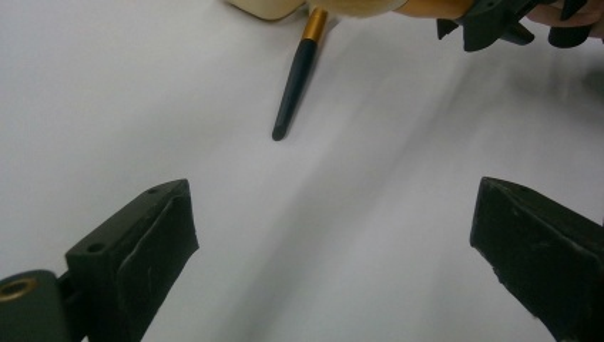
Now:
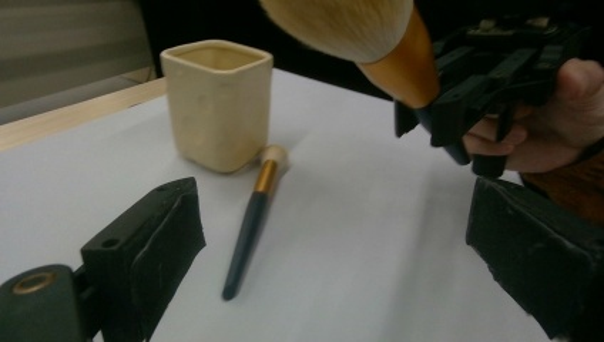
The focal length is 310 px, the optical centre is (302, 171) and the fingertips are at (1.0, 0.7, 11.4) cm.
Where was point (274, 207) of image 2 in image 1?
[322, 59]
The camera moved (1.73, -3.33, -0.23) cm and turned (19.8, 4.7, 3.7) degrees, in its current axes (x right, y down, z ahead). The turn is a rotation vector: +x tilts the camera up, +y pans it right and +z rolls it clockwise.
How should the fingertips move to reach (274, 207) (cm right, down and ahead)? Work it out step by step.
Match in image 1: (322, 59)
Lens distortion: small
Without the rotation = (322, 59) rotated by (-19.8, -4.7, -3.7) degrees = (292, 171)
Parallax in y = 171 - 207 = -36 px
Pixels from centre = 171 - 171 = 0 px
Depth = (focal length * move down - pixels from centre * move ahead) / parallax = (310 * (-3.33) - 0 * (-0.23)) / (-36) = (-1032.3 - 0) / (-36) = -1032.3 / (-36) = 28.7 cm
Right of the camera = (x - centre x) * depth / focal length = (274 - 302) * 28.7 / 310 = -2.6 cm
Down from the camera = (y - centre y) * depth / focal length = (207 - 171) * 28.7 / 310 = 3.3 cm
Offset = (right, down, depth) - fingertips = (-2.6, 3.3, 28.7) - (1.0, 0.7, 11.4) = (-3.6, 2.6, 17.3) cm
Between the fingers? no
